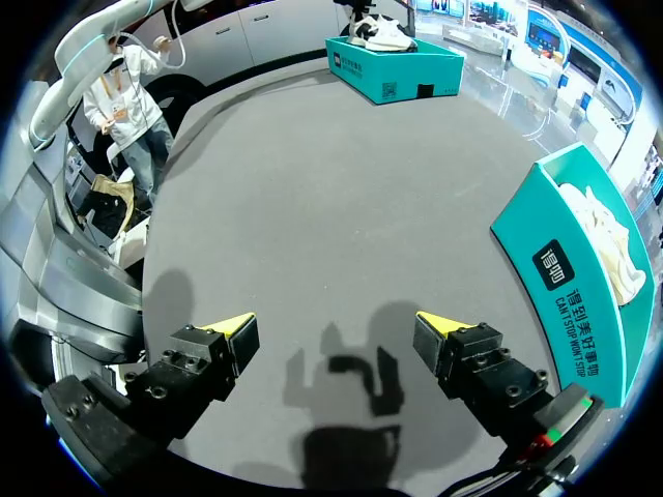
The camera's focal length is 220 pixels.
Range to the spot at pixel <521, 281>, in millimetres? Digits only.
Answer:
233
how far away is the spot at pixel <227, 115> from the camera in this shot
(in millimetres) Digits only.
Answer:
571
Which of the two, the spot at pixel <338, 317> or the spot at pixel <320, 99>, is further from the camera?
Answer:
spot at pixel <320, 99>
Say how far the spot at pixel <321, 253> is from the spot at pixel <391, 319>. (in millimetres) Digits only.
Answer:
126
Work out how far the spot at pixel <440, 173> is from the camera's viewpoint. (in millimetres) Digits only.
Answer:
343
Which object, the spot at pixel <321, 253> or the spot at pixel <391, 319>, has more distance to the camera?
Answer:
spot at pixel <321, 253>
